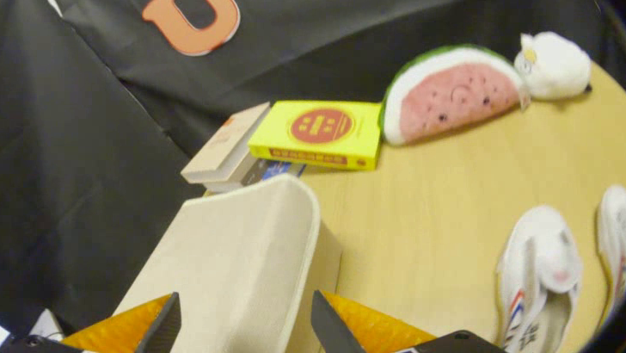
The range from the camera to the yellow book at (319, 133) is 21.3in.
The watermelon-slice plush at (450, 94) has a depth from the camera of 16.4in.
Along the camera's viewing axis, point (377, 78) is 27.9in out.
